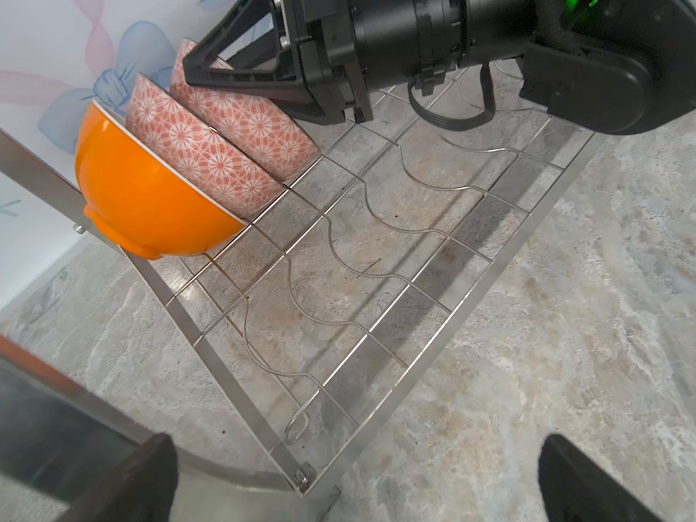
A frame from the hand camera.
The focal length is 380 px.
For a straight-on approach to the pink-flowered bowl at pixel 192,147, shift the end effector 9.6 centimeters left and 3.2 centimeters up.
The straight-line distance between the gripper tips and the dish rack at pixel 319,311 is 18.9 centimeters.
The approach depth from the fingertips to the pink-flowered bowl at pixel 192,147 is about 15.9 centimeters.
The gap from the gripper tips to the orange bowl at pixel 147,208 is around 18.8 centimeters.
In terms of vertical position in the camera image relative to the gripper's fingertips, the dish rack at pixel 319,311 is further up.
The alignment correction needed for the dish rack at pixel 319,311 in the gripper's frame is 2.9 centimeters left and 8.4 centimeters down.
